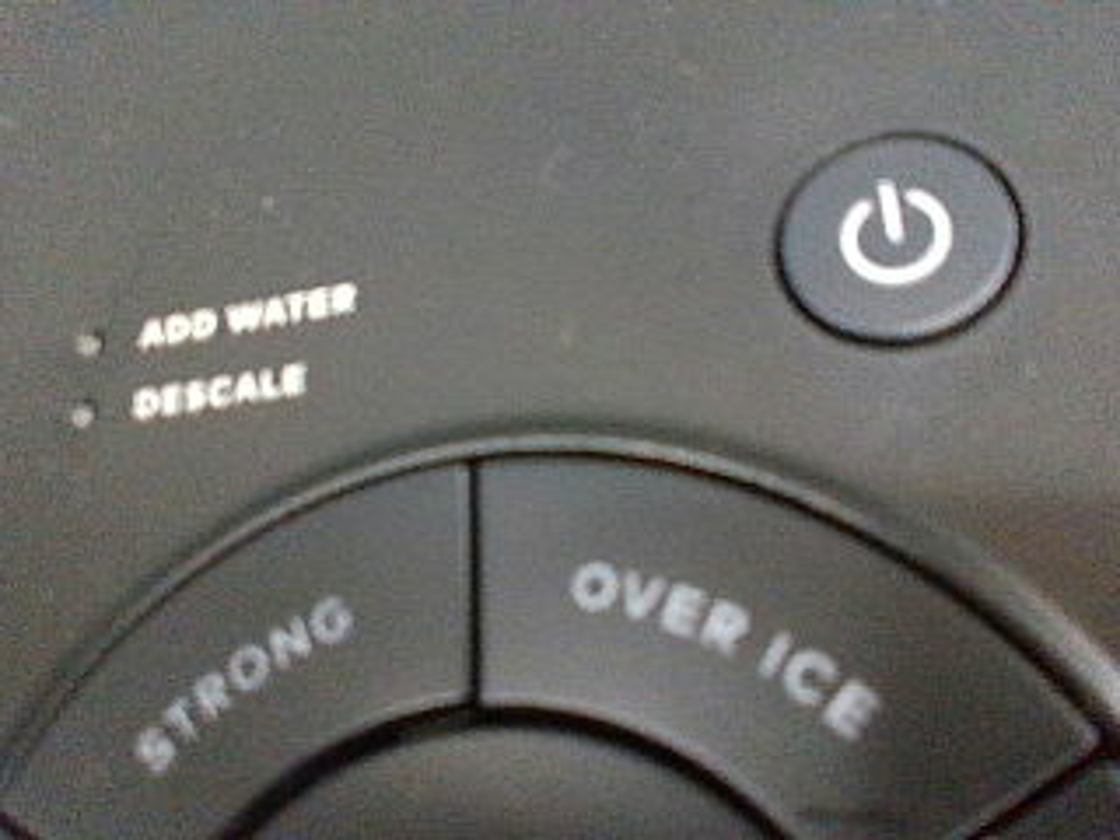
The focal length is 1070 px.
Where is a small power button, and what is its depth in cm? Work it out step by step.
Location: (901, 232)
Endpoints: (782, 239), (1016, 239)
Span in the image = 1016 - 782 = 234 px
Actual span ~ 1.2 cm
Depth = focal length * actual span / span in the image = 1070 * 1.2 / 234 = 5.5 cm
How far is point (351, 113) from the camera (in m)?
0.069
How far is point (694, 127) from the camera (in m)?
0.062
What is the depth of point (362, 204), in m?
0.067
